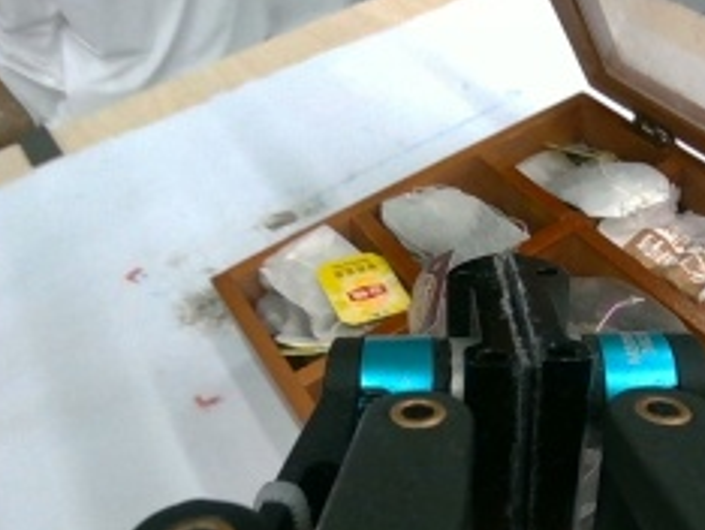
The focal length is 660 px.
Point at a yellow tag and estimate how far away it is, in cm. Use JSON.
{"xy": [363, 287], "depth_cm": 24.5}
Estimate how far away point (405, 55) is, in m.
0.445
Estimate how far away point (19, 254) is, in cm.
35.2
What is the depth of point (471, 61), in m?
0.433
